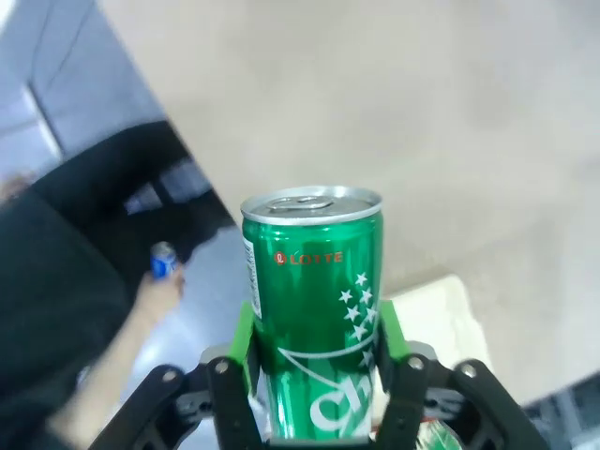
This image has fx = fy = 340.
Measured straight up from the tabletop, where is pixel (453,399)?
Roughly 12.2 inches.
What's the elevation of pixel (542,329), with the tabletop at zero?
Roughly 0.0 inches.
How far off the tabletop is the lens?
Roughly 14.7 inches.
